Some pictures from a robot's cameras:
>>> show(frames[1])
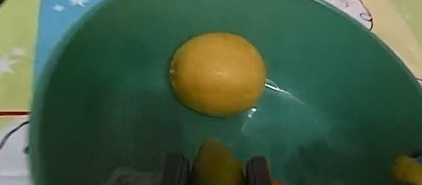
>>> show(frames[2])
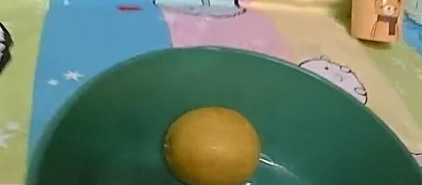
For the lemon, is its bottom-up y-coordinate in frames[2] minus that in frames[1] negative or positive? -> negative
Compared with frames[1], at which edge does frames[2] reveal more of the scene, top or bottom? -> top
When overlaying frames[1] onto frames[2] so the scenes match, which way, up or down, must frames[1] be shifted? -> down
